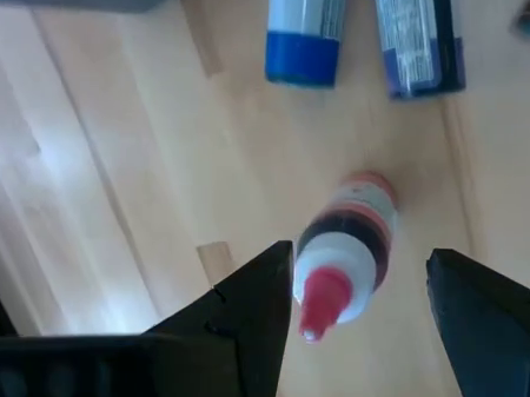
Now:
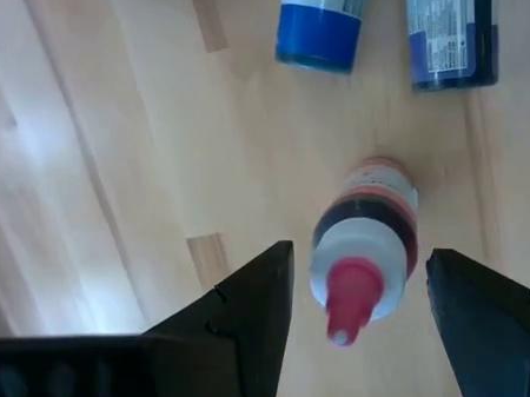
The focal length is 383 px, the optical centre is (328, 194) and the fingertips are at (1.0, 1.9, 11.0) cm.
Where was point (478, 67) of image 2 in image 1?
[444, 78]
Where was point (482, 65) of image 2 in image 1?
[447, 75]
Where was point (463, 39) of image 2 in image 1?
[428, 53]
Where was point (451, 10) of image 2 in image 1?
[415, 28]
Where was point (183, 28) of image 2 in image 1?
[184, 55]
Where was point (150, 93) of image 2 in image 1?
[157, 116]
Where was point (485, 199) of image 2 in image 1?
[467, 202]
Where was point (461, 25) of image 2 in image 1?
[425, 40]
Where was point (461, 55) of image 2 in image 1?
[428, 68]
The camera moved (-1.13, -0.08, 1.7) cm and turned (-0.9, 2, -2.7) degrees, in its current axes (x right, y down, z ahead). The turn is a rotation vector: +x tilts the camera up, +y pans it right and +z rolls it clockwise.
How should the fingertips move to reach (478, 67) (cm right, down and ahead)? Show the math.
Match in image 1: (444, 78)
Lens distortion: small
With the camera's turn undone = (444, 78) rotated by (0.9, -2, 2.7) degrees = (435, 78)
Parallax in x = 435 - 478 = -43 px
Pixels from centre = 435 - 328 = 107 px
Depth = (focal length * move right - pixels from centre * move ahead) / parallax = (383 * (-1.13) - 107 * 1.7) / (-43) = (-432.79 - 181.9) / (-43) = -614.69 / (-43) = 14.3 cm
Right of the camera = (x - centre x) * depth / focal length = (478 - 328) * 14.3 / 383 = 5.6 cm
Down from the camera = (y - centre y) * depth / focal length = (67 - 194) * 14.3 / 383 = -4.7 cm
From the fingertips = (right, down, depth) - fingertips = (5.6, -4.7, 14.3) - (1.0, 1.9, 11.0) = (4.6, -6.6, 3.3) cm
Between the fingers? no
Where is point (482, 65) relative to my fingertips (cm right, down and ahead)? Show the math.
Match in image 1: (447, 75)
Lens distortion: small
With the camera's turn undone = (447, 75) rotated by (0.9, -2, 2.7) degrees = (439, 75)
Parallax in x = 439 - 482 = -43 px
Pixels from centre = 439 - 328 = 111 px
Depth = (focal length * move right - pixels from centre * move ahead) / parallax = (383 * (-1.13) - 111 * 1.7) / (-43) = (-432.79 - 188.7) / (-43) = -621.49 / (-43) = 14.5 cm
Right of the camera = (x - centre x) * depth / focal length = (482 - 328) * 14.5 / 383 = 5.8 cm
Down from the camera = (y - centre y) * depth / focal length = (65 - 194) * 14.5 / 383 = -4.9 cm
From the fingertips = (right, down, depth) - fingertips = (5.8, -4.9, 14.5) - (1.0, 1.9, 11.0) = (4.8, -6.8, 3.5) cm
Between the fingers? no
